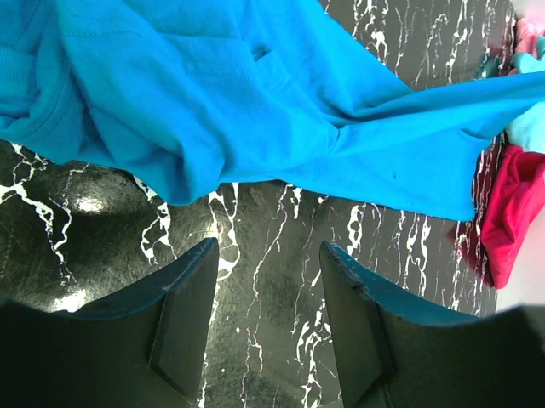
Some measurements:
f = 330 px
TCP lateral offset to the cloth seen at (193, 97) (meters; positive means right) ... -0.04
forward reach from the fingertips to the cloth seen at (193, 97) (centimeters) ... 7
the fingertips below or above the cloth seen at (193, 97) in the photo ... below
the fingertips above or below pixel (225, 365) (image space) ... above
